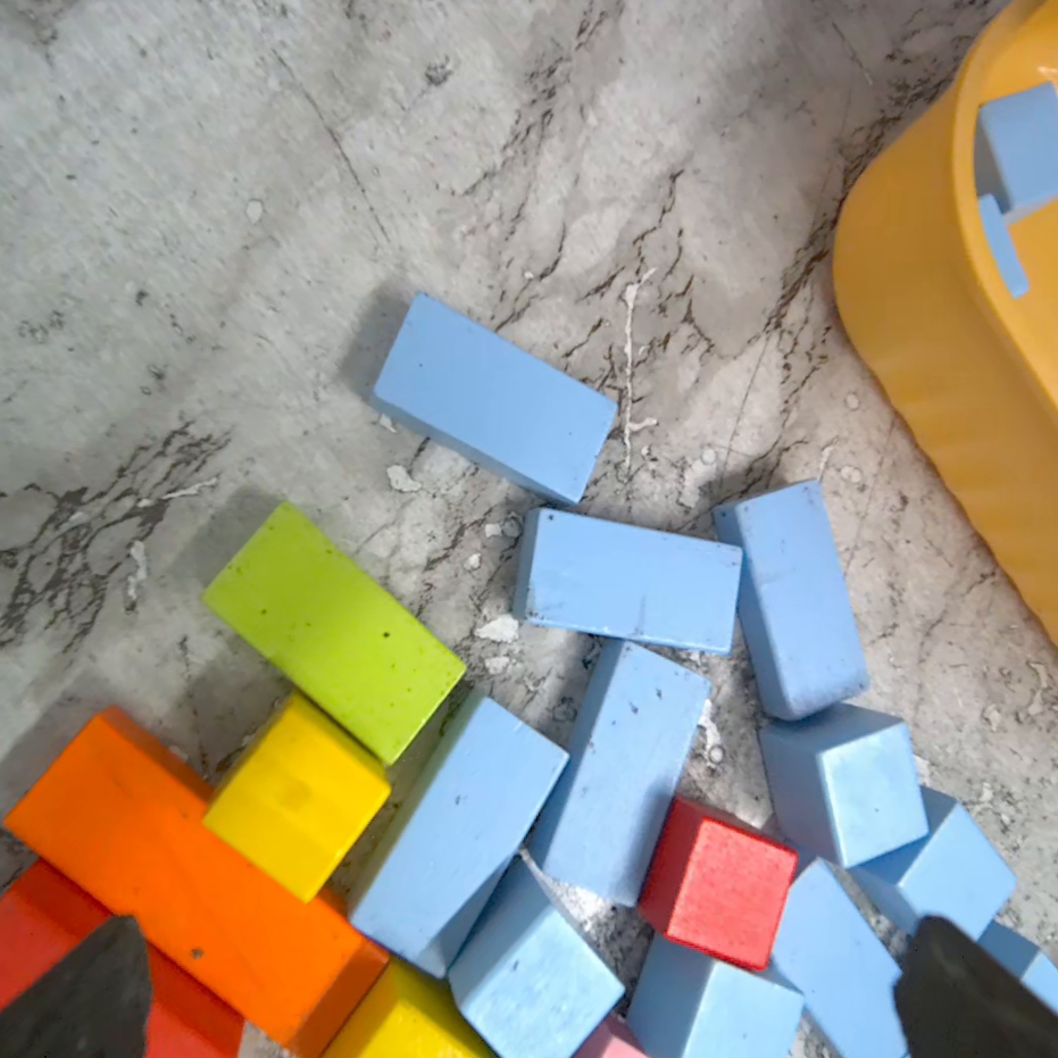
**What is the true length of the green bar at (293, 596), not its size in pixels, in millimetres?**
Probably 58 millimetres.

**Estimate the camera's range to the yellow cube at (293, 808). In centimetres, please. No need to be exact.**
About 16 centimetres from the camera.

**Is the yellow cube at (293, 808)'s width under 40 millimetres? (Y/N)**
Y

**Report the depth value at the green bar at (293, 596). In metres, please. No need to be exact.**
The camera is 0.18 metres from the green bar at (293, 596).

